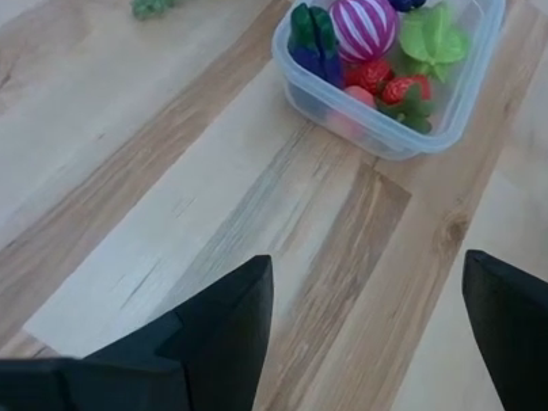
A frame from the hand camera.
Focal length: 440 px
Operator: Please verify whether the lens is less than 13 cm from the surface at (144, 126). Answer yes or no.
Robot: No
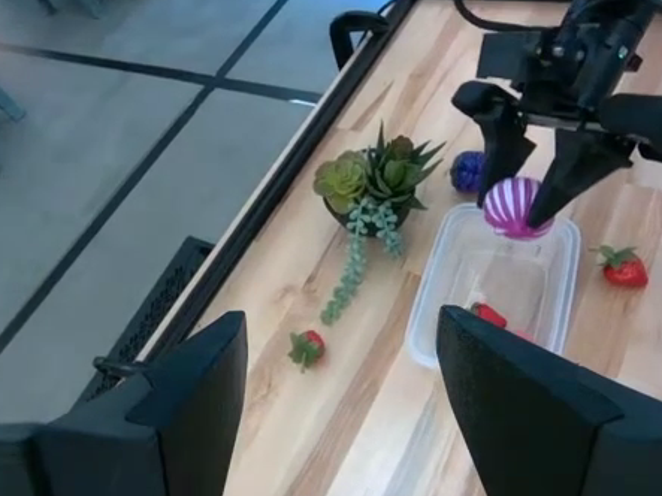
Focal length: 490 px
Operator: Please verify whether the lens is less than 30 cm from the succulent near (377, 177). Answer yes or no.
Robot: No
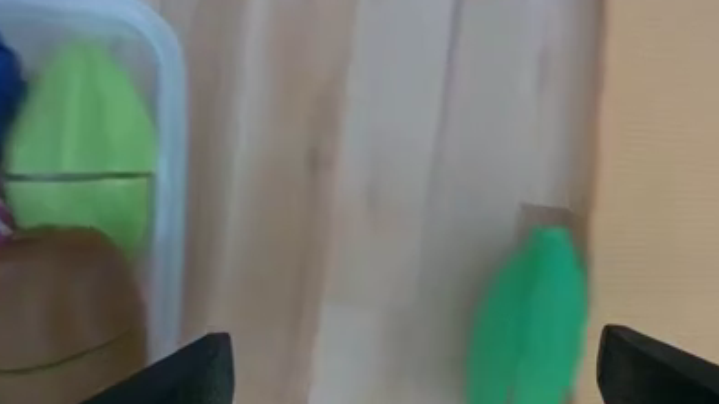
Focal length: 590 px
Operator: Please verify whether the lens is less than 10 cm from the tub near (161, 121). Answer yes or no.
Robot: No
